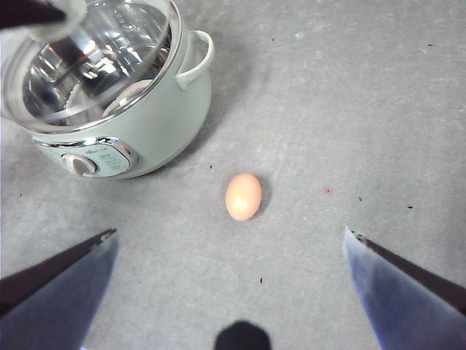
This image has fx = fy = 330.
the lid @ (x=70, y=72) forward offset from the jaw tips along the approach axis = 14.5 inches
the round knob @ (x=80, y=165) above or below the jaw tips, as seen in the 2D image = above
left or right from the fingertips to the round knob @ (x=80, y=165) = left
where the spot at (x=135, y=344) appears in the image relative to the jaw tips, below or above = below
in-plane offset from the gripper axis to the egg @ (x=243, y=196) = right 0.2 inches and down 3.5 inches
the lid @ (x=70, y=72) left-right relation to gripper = left
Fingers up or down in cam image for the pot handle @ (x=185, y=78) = up
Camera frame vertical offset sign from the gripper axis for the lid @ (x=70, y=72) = up
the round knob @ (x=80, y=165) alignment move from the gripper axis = left 7.2 inches and down 2.3 inches
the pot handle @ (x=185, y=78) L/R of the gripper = left
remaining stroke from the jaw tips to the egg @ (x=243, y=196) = 9.0 inches
